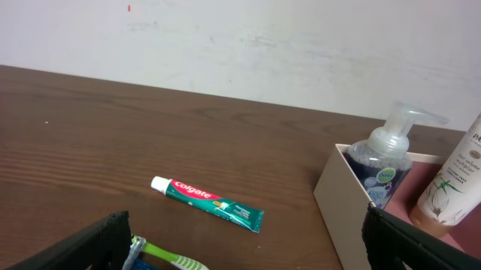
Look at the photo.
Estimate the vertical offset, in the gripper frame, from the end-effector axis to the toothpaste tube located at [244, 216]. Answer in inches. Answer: 5.7 down
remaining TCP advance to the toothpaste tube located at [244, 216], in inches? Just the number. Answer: 5.9
